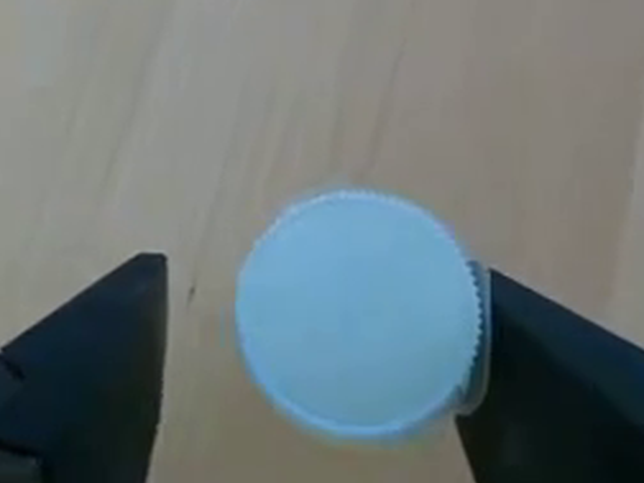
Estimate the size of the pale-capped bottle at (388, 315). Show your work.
True size ≈ 2.6 cm
Endpoints: (236, 315), (489, 315)
Size in the image = 489 − 236 = 253 px
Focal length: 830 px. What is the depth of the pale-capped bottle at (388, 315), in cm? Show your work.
Distance from the camera = focal length × true size / size in the image = 830 × 2.6 / 253 = 8.5 cm
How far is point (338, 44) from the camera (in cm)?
16.3
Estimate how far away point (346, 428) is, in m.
0.08
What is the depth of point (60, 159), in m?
0.16
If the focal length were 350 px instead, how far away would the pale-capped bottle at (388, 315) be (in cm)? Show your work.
Distance from the camera = focal length × true size / size in the image = 350 × 2.6 / 253 = 3.6 cm
